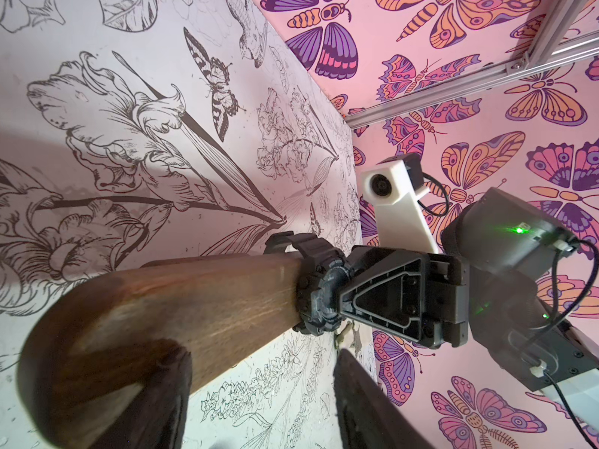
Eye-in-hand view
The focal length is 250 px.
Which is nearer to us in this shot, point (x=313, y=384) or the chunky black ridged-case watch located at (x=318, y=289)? The chunky black ridged-case watch located at (x=318, y=289).
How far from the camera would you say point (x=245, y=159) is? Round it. 28 centimetres.
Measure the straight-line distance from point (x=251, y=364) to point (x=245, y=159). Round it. 21 centimetres.
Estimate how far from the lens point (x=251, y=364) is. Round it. 26 centimetres.
